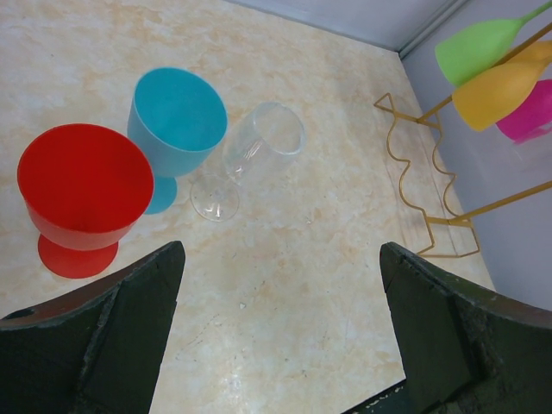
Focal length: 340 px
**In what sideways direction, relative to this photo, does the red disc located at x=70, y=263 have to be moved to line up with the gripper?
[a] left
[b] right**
[b] right

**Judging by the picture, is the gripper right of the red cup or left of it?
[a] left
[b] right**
[b] right

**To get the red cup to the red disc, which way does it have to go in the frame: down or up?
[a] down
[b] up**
[a] down

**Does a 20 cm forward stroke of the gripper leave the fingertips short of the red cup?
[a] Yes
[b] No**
[b] No

